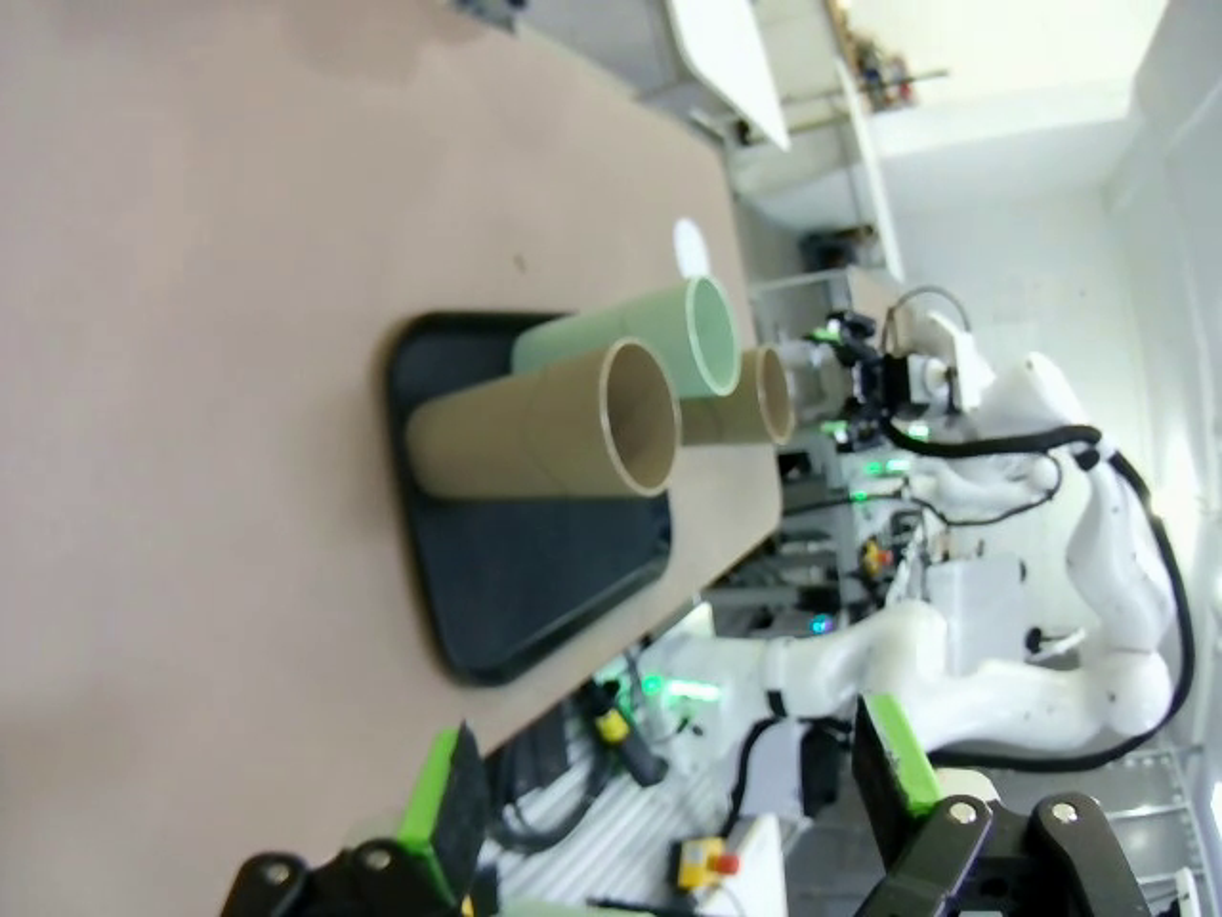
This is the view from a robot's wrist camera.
**How long is the cups?
[1] 31 centimeters
[2] 58 centimeters
[3] 17 centimeters**
3

**Edge to edge, how wide is the cups?
[1] 7 centimeters
[2] 14 centimeters
[3] 2 centimeters
[4] 4 centimeters**
1

**Find the depth of the cups.
[1] 53 centimeters
[2] 115 centimeters
[3] 78 centimeters
[4] 36 centimeters**
4

